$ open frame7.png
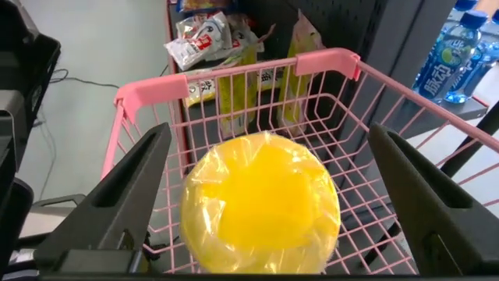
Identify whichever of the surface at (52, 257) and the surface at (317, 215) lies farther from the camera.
surface at (317, 215)
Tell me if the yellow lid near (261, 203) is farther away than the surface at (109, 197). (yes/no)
Yes.
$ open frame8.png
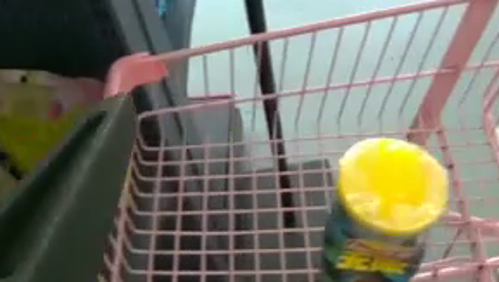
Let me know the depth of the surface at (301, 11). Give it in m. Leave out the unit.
1.761
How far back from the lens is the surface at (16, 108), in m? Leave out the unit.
0.580
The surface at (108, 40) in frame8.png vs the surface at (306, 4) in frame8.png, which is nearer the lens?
surface at (108, 40) in frame8.png
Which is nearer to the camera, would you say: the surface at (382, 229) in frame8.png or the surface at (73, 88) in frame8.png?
surface at (382, 229) in frame8.png
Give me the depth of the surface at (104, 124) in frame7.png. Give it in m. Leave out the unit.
1.349
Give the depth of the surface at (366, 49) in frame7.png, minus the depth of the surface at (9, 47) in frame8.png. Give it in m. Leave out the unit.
-0.219
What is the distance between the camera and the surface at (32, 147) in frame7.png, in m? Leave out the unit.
1.253
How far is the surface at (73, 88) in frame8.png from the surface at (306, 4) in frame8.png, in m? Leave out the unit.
1.331
